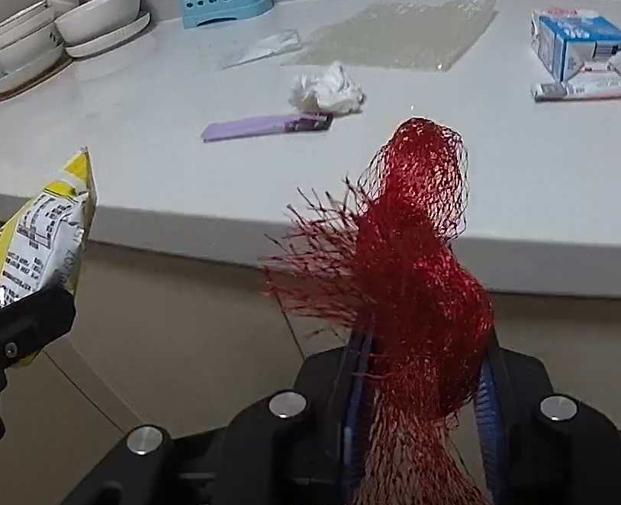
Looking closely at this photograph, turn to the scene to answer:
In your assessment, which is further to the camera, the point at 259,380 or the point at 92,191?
the point at 259,380

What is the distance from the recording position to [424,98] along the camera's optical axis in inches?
13.36

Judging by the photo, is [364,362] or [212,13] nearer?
[364,362]

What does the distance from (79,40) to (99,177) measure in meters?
0.552

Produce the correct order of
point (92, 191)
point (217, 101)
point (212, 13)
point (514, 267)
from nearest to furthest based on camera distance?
1. point (92, 191)
2. point (514, 267)
3. point (217, 101)
4. point (212, 13)

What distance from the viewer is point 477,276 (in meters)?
0.234

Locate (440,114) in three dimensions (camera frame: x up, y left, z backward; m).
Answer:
(0.099, -0.091, -0.316)

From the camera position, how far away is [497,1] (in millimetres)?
533

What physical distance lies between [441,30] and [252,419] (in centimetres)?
48.0

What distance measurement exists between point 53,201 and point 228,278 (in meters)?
0.187

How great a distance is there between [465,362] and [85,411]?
0.753 metres

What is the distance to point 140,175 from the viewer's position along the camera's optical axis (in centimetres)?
34.3

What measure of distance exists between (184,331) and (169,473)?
385 mm

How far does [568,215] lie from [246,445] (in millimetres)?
205

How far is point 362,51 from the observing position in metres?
0.439

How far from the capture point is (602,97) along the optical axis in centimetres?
28.8

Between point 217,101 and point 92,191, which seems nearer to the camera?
point 92,191

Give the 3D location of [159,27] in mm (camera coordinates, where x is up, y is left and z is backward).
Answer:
(410, 313, -799)

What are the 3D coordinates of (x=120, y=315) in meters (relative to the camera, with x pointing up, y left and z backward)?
(-0.070, 0.207, -0.478)

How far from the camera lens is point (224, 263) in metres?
0.336

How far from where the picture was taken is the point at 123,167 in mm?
361

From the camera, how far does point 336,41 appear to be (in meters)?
0.473

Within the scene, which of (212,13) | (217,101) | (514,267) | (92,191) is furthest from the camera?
(212,13)
